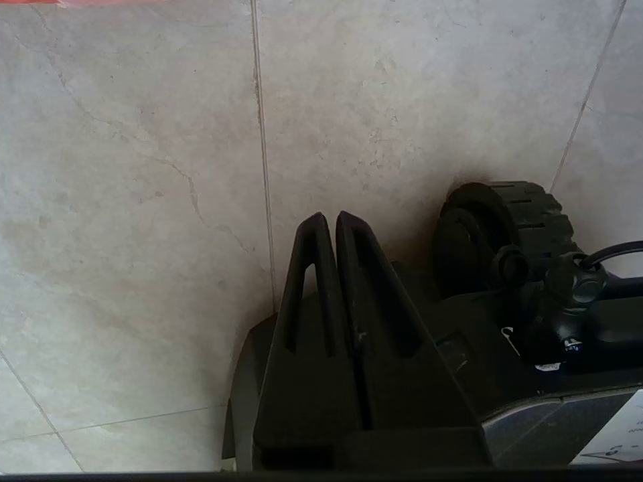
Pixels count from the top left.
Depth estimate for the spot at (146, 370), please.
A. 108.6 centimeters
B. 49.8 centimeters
B
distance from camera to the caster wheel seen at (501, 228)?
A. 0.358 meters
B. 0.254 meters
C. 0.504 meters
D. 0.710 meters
A
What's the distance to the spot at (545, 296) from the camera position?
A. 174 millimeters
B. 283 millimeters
B
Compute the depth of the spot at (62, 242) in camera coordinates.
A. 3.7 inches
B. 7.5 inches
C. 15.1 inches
C
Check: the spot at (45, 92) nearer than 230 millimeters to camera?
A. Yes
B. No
B
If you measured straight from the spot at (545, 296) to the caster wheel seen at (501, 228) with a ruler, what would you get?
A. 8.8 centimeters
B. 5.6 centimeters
A
